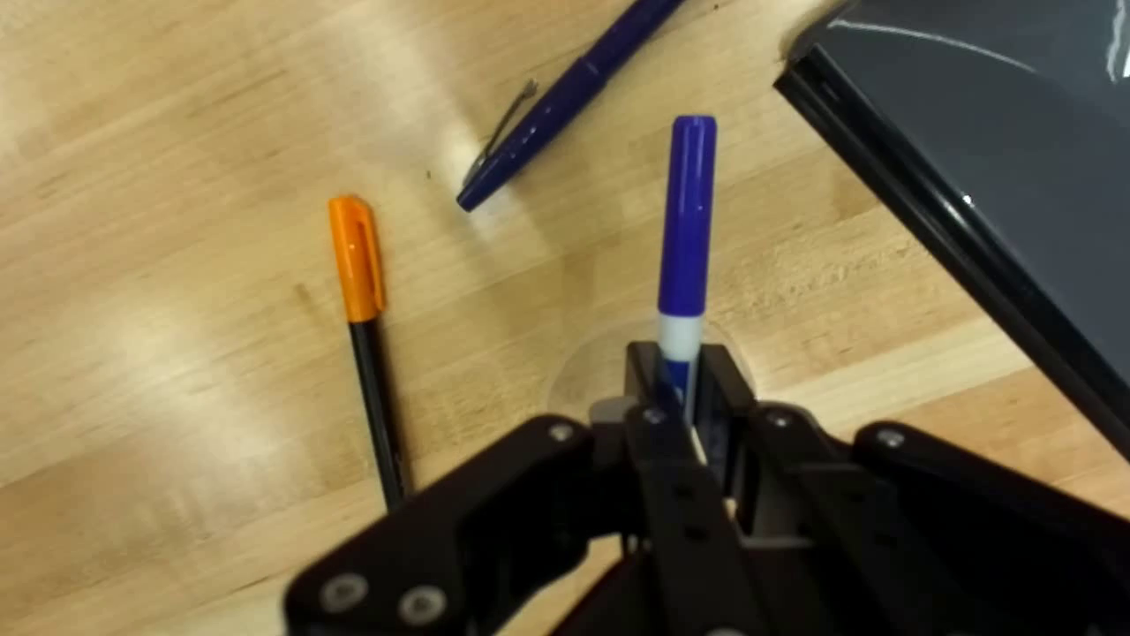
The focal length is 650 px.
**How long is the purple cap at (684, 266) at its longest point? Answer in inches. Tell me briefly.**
Physically, the purple cap at (684, 266) is about 1.9in in length.

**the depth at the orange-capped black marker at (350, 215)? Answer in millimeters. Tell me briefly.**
From the viewpoint of this photo, the orange-capped black marker at (350, 215) is 210mm away.

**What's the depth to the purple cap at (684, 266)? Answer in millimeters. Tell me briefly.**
In camera coordinates, the purple cap at (684, 266) has a depth of 157mm.

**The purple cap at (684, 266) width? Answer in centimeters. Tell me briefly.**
To fit around the purple cap at (684, 266), the fingers should spread 1.0cm.

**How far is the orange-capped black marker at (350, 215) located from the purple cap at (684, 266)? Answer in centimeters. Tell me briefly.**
Going straight from the orange-capped black marker at (350, 215) to the purple cap at (684, 266) covers 11.4cm.

